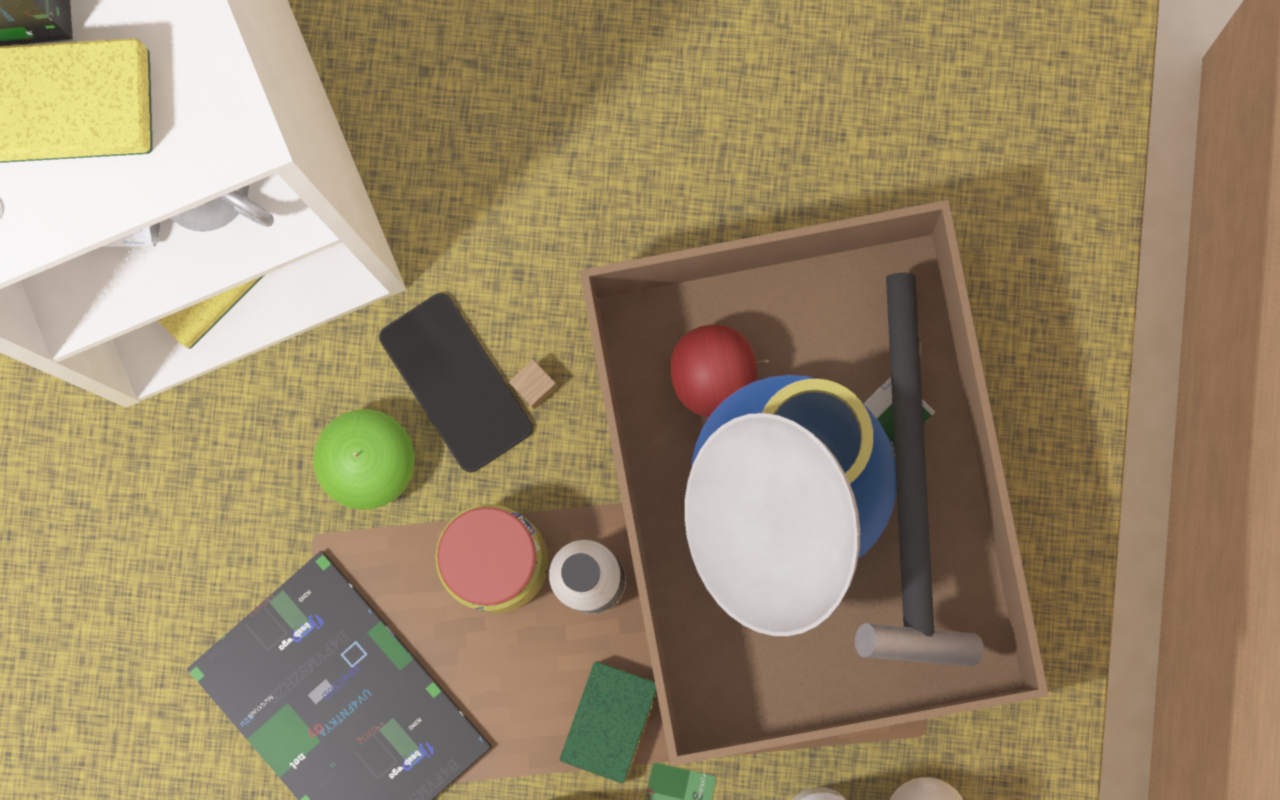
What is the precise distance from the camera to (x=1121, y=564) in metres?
2.742

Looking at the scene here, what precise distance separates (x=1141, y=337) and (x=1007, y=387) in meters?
0.681

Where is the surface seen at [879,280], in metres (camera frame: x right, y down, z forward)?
(0.202, -0.101, 2.145)

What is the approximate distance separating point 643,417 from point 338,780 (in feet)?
1.292

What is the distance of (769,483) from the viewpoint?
6.635ft

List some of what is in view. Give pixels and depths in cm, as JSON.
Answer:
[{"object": "bottle", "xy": [587, 577], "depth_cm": 197.5}, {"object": "hammer", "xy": [912, 505], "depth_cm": 204.7}]

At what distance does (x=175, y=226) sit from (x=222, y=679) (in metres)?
0.426

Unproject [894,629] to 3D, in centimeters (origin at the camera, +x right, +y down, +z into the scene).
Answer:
(20.1, 18.1, 200.7)

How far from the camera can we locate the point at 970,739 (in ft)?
6.897

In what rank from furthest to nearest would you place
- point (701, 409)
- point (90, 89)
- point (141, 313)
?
point (701, 409), point (141, 313), point (90, 89)

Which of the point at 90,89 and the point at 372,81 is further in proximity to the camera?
the point at 372,81

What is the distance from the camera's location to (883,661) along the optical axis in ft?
6.921

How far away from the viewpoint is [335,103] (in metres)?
2.186

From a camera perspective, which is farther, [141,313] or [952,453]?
[952,453]

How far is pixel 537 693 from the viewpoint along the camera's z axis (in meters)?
2.122

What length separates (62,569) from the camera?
2152 mm

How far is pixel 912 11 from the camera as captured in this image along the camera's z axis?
217.2 cm

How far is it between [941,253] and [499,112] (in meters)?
0.398
